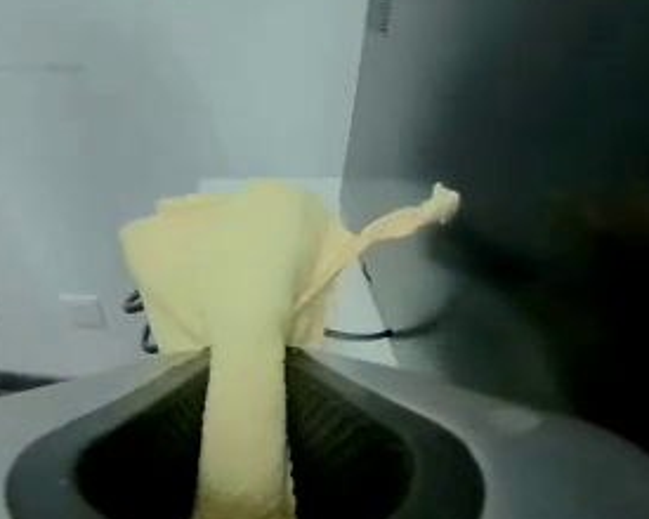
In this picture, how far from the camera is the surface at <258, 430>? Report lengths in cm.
10.5
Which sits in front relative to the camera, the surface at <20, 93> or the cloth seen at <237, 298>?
cloth seen at <237, 298>
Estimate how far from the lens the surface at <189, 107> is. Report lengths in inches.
19.3
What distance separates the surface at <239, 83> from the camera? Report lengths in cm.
49.0
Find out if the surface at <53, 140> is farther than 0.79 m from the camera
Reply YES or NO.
NO
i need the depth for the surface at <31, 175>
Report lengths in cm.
47.3
